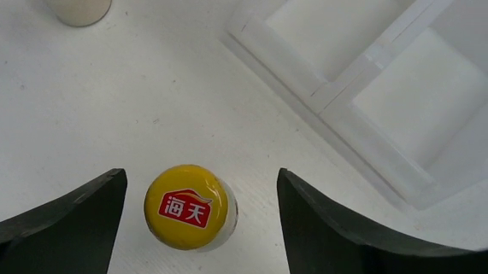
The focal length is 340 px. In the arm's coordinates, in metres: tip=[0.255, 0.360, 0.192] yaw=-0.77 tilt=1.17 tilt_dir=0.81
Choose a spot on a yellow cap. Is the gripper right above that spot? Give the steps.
Yellow cap: pixel (186, 198)
Where the gripper would land: (200, 178)
Offset right in the image ≈ -0.004 m
Offset up in the image ≈ -0.011 m
Image right, in the arm's axes = (cos(yaw), sin(yaw)) = (cos(-0.77), sin(-0.77)) = (0.718, -0.696)
Image up, in the arm's axes = (-sin(yaw), cos(yaw)) = (0.696, 0.718)
Move = offset right × image right + offset up × image up = -0.004 × (0.718, -0.696) + (-0.011) × (0.696, 0.718) = (-0.011, -0.005) m
Goal = tip + move = (0.255, 0.360) + (-0.011, -0.005) = (0.244, 0.355) m
Length of the move = √((-0.011)² + (-0.005)²) = 0.012 m
Lined up (within 0.02 m)? 0.012 < 0.02, so yes
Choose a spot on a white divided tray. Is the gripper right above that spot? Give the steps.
White divided tray: pixel (367, 21)
Where the gripper would land: (200, 178)
Offset right in the image ≈ 0.166 m
Offset up in the image ≈ 0.197 m
Image right, in the arm's axes = (cos(yaw), sin(yaw)) = (cos(-0.77), sin(-0.77)) = (0.718, -0.696)
Image up, in the arm's axes = (-sin(yaw), cos(yaw)) = (0.696, 0.718)
Move = offset right × image right + offset up × image up = 0.166 × (0.718, -0.696) + 0.197 × (0.696, 0.718) = (0.256, 0.026) m
Goal = tip + move = (0.255, 0.360) + (0.256, 0.026) = (0.511, 0.386) m
Length of the move = √(0.256² + 0.026²) = 0.257 m
Lined up (within 0.02 m)? 0.257 ≥ 0.02, so no
